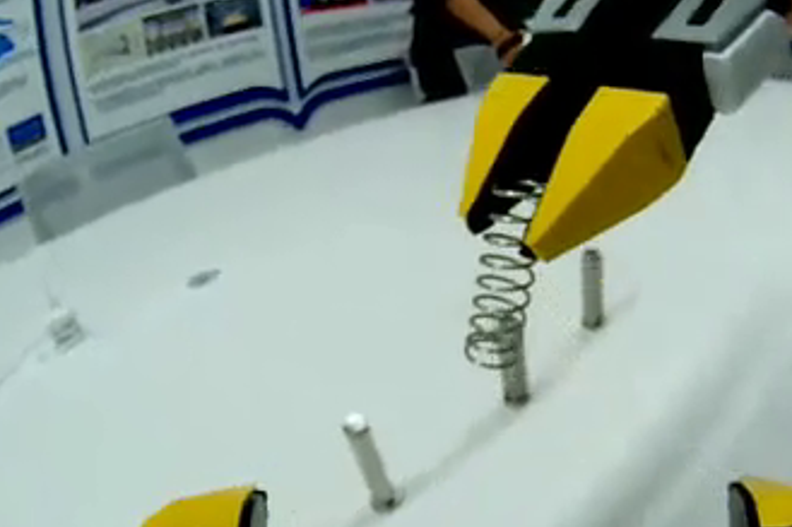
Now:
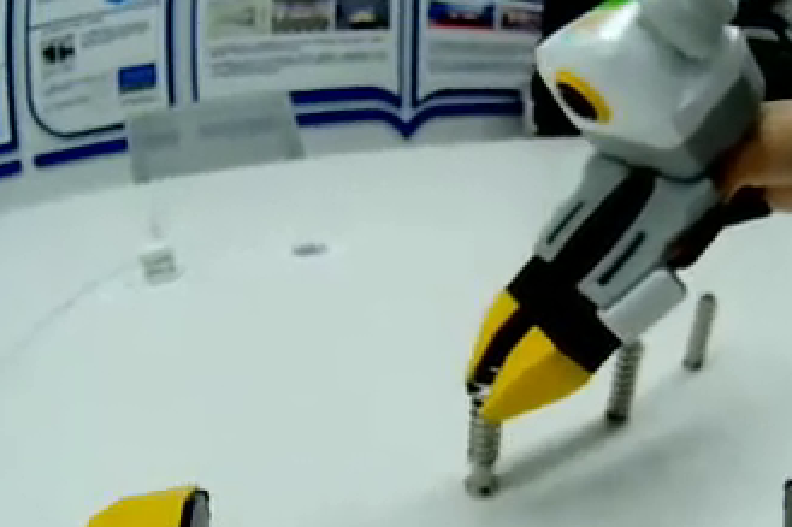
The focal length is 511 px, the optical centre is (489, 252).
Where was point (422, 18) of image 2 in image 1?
[293, 7]
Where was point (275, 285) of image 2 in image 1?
[177, 324]
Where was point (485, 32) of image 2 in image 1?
[358, 8]
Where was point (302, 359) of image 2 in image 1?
[209, 398]
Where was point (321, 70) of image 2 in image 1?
[203, 82]
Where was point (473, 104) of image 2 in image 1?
[357, 83]
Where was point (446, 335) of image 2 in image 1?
[343, 340]
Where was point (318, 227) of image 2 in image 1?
[212, 251]
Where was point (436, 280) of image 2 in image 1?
[329, 282]
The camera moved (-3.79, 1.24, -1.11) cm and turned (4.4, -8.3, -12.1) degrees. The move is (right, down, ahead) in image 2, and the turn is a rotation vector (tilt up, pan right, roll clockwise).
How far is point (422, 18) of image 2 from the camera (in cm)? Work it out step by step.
Match in image 1: (293, 7)
Lens distortion: too large to triangulate
Estimated depth ≈ 220.0 cm
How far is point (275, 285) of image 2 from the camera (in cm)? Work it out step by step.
Match in image 1: (177, 324)
Lens distortion: too large to triangulate
Estimated depth ≈ 45.7 cm
